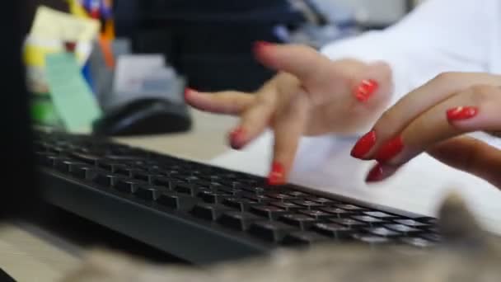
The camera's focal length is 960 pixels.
Give me the depth of the computer mouse at (144,119). I need it in cm. Answer: 94.5 centimeters.
Before I do anything, I need to know how wide the green sticky note at (71,92) is. I need it in cm. Answer: 4.2 centimeters.
Could you tell me how long the yellow sticky note at (63,25) is in the real world, in cm? Answer: 7.3 centimeters.
Compute the norm of the vector from the computer mouse at (144,119) to the green sticky note at (71,92). I need it in cm. Answer: 12.1 centimeters.
How long is the green sticky note at (71,92) at its longest point, in cm? Answer: 8.8 centimeters.
